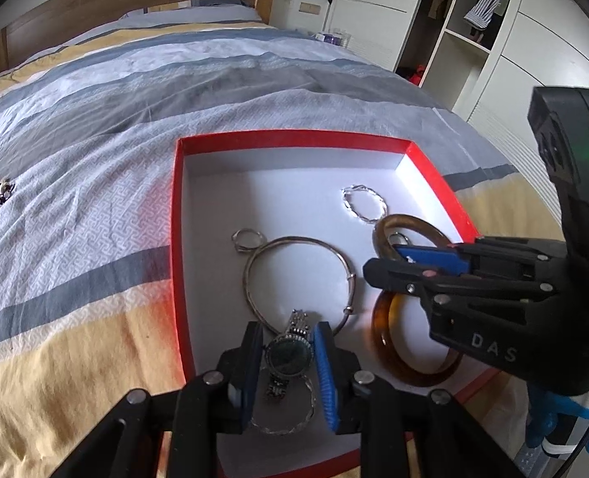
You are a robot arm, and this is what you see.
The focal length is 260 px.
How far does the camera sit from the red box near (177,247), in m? 0.118 m
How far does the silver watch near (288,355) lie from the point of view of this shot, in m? 0.121 m
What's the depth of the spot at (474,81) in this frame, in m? 1.172 m
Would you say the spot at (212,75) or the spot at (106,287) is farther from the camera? the spot at (212,75)
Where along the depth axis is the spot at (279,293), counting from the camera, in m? 0.147 m
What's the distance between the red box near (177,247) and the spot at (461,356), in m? 0.183 m
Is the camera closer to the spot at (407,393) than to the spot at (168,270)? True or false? true
